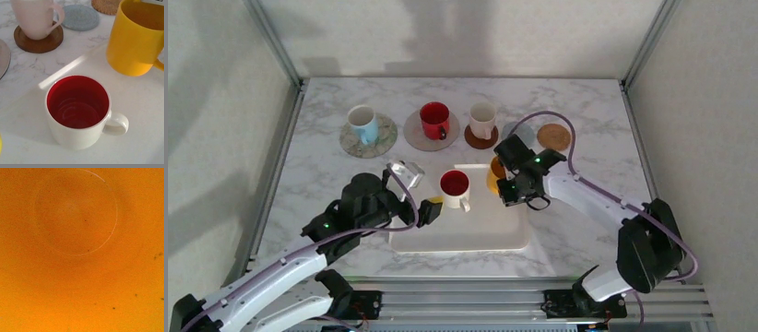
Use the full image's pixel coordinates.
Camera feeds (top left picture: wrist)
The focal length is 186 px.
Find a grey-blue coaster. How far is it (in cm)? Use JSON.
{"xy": [80, 17], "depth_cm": 46.9}
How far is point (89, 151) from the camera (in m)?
0.276
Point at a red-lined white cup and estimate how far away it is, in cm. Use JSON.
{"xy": [78, 111], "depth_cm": 30.6}
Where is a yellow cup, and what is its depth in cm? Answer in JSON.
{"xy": [142, 35], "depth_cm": 22.9}
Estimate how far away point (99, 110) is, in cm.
29.0
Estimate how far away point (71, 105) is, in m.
0.310
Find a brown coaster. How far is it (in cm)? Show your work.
Location: (38, 42)
Opposite edges: (15, 39), (63, 38)
Apparent size = sqrt((63 - 15)^2 + (39 - 38)^2) = 48 px
Physical size ≈ 10.3 cm
Depth = focal length * physical size / apparent size = 186 * 10.3 / 48 = 39.9 cm
